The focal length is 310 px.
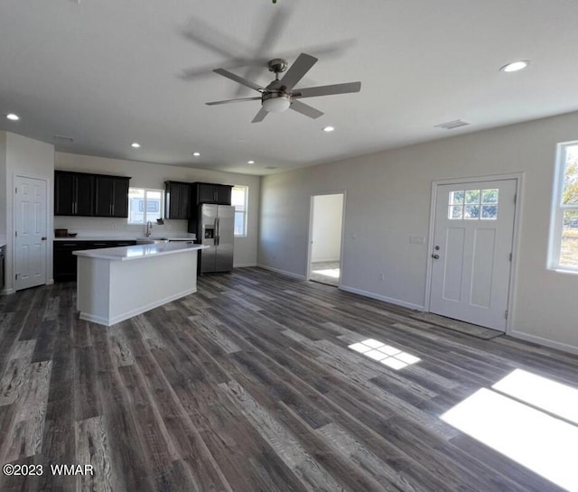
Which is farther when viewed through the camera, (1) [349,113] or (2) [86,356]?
(1) [349,113]

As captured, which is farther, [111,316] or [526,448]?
[111,316]

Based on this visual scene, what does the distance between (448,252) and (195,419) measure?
416cm

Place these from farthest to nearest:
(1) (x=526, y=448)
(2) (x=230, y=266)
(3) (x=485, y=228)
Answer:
(2) (x=230, y=266)
(3) (x=485, y=228)
(1) (x=526, y=448)

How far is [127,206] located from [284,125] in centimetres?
460

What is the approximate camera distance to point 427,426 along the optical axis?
2.17 m

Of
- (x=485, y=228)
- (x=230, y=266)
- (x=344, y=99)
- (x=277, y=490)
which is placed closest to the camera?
(x=277, y=490)

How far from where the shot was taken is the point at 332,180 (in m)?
6.78

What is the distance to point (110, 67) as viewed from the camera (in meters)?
2.79

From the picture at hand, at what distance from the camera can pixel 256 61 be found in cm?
262

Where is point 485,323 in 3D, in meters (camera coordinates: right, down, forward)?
(2.72, 1.08, 4.32)

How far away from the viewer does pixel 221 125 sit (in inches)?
172

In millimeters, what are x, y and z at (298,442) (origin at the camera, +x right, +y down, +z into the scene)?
(60, 1242, 1967)

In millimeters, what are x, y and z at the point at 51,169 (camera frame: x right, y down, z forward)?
(-4455, -1443, 5859)

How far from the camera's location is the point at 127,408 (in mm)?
2236

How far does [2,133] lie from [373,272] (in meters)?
6.62

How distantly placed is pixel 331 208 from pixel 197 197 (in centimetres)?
488

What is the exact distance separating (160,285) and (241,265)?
4.27 m

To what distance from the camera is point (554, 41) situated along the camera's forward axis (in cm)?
219

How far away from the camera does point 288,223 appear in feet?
26.5

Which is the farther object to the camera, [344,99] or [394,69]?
[344,99]

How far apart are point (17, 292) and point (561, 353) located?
7813mm

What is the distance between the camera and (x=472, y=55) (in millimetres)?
2416
